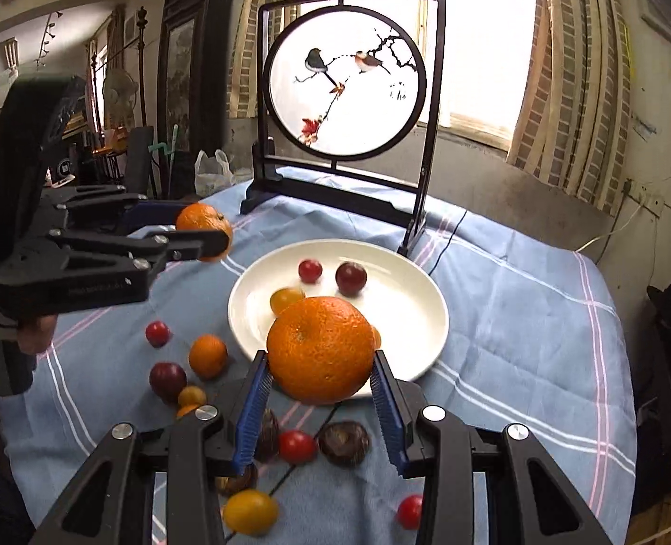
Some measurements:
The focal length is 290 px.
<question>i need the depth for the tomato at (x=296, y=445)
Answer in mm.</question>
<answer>201 millimeters</answer>
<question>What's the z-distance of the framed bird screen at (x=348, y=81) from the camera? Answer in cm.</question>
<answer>42 centimeters</answer>
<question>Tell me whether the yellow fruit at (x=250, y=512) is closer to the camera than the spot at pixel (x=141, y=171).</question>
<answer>Yep</answer>
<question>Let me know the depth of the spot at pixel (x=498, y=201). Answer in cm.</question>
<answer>99 centimeters</answer>
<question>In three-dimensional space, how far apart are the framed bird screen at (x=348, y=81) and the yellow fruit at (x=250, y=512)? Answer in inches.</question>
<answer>22 inches</answer>
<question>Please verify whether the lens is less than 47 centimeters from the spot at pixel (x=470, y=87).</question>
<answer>Nope</answer>
